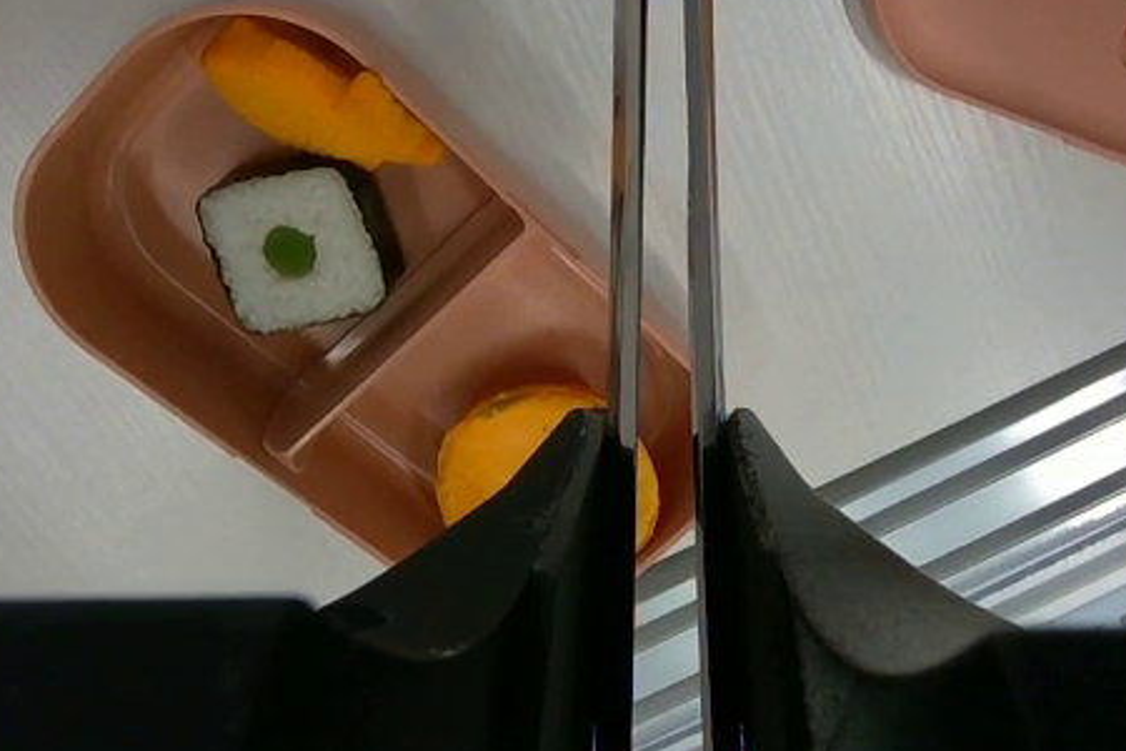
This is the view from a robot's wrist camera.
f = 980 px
Check whether the width of the rice roll is under 0.03 m. -> nope
Give me the depth of the rice roll. I need it in m. -> 0.250 m
